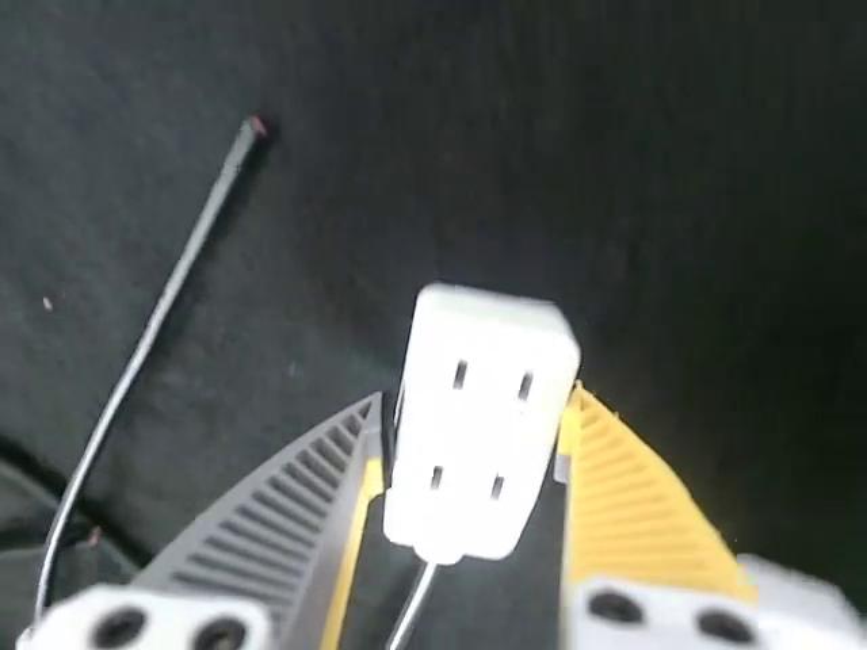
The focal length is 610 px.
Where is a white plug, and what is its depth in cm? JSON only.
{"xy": [492, 358], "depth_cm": 10.5}
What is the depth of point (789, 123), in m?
0.111
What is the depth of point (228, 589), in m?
0.079
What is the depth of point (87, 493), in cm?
14.6
